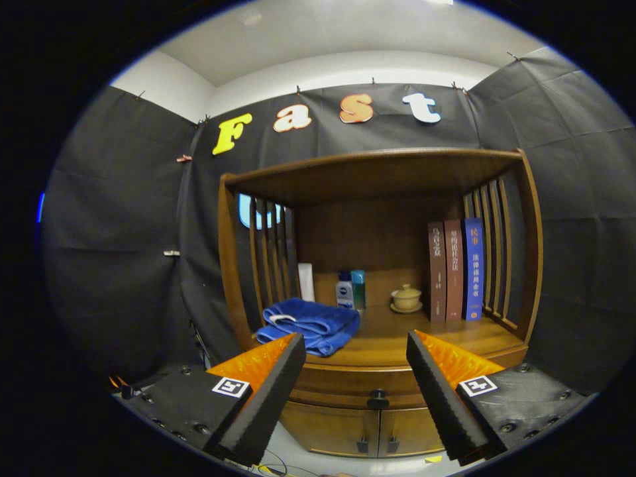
What's nearer the camera in this picture, the folded blue towel near [309, 324] or the shelf roof near [373, 168]? the shelf roof
What's the depth of pixel [494, 169] in this frame (mm)? A rough figure will do. 281mm
Depth of the saucer near [413, 310] from the viewer (mm)? A rough figure will do. 490mm
